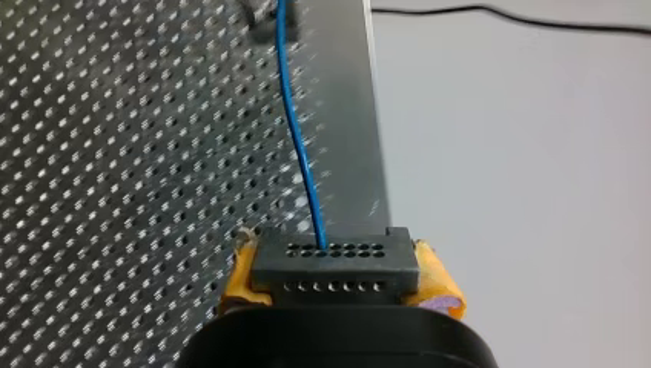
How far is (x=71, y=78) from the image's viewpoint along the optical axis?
0.395m

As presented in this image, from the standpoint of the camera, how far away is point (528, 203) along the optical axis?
1.278 ft

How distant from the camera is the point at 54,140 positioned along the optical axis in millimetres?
391

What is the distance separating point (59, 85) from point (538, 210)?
1.373ft

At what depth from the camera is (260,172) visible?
15.41 inches

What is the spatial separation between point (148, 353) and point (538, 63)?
1.337ft

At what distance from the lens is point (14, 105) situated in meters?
0.396

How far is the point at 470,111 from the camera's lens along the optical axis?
396mm

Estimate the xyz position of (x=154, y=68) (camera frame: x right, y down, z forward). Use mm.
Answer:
(-148, -110, 397)

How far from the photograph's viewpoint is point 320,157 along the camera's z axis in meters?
0.389

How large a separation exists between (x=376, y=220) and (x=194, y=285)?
160mm

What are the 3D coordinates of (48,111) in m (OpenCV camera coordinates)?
(-0.237, -0.073, 0.394)

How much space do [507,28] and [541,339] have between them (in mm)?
266

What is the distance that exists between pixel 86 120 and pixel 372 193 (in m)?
0.251

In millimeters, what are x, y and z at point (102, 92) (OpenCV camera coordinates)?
(-191, -88, 394)

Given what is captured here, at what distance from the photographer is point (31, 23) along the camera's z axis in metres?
0.399

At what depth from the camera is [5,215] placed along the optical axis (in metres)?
0.388

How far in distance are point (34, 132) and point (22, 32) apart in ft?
0.293
